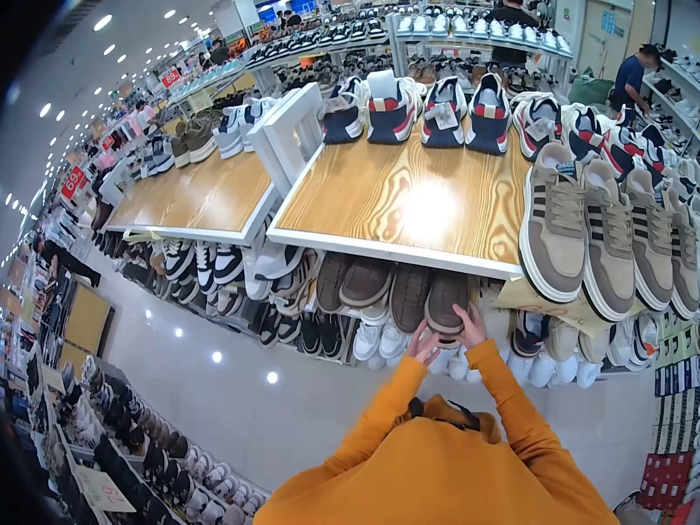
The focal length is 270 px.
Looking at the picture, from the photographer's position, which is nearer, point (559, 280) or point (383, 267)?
point (559, 280)

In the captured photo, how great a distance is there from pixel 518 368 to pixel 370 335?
59.6 centimetres

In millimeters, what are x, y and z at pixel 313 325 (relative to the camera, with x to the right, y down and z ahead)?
(-158, 264, 1105)

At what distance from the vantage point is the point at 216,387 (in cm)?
238.5

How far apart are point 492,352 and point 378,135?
0.510 m

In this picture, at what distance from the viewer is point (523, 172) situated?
1.409 ft

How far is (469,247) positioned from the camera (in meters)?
0.388

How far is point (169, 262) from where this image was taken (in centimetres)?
83.9

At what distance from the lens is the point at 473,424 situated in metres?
0.460

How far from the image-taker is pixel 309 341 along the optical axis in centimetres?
111.2

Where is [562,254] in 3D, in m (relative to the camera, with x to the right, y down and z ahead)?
(0.277, -0.014, 0.272)

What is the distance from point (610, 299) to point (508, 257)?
0.176 metres

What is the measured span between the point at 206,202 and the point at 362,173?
41.9cm

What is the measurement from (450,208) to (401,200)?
0.288 ft

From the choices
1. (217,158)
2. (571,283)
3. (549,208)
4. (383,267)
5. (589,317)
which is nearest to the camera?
(571,283)

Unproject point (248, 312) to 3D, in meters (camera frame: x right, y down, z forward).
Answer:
(-0.465, 0.220, 1.140)

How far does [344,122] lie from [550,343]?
0.757m

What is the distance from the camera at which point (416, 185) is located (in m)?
0.476

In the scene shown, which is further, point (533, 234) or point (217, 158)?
point (217, 158)

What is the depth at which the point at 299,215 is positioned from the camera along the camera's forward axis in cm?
50.7

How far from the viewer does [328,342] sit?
1093 mm

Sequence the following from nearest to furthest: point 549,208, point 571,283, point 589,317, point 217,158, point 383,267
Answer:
1. point 571,283
2. point 549,208
3. point 589,317
4. point 383,267
5. point 217,158
